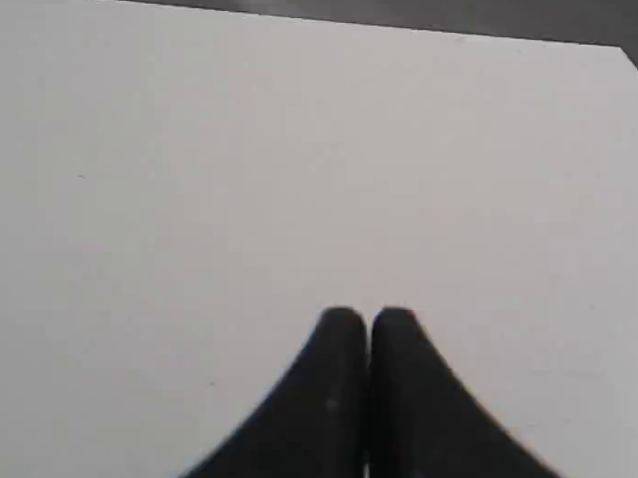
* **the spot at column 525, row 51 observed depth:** 71.7 cm
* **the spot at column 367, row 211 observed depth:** 47.4 cm
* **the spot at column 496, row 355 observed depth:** 39.3 cm
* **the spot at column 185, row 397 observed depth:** 34.4 cm
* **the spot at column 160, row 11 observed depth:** 66.1 cm
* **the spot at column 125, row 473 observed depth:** 31.1 cm
